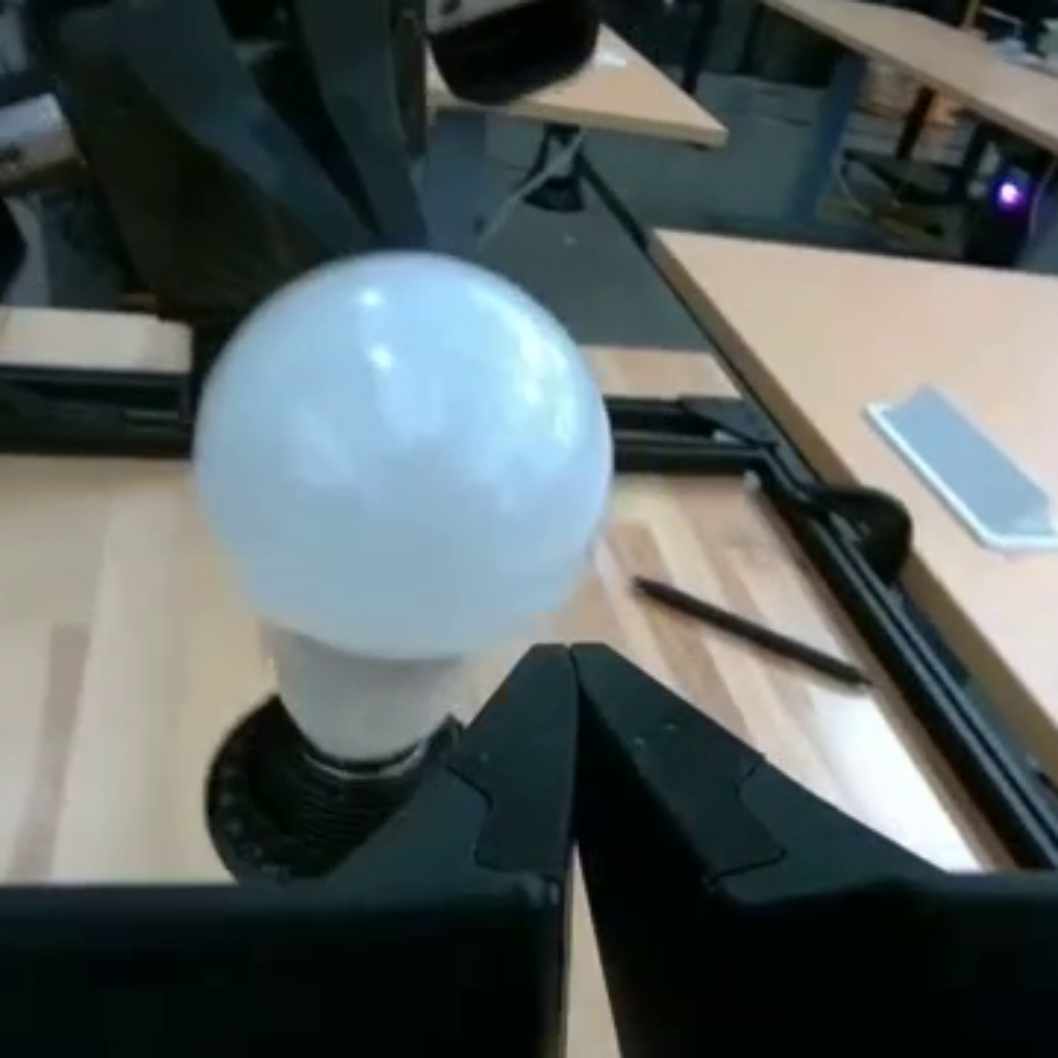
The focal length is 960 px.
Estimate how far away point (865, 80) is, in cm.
322.8
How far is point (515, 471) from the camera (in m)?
0.124
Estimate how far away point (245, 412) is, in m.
0.123
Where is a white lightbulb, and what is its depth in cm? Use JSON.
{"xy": [401, 427], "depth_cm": 12.0}
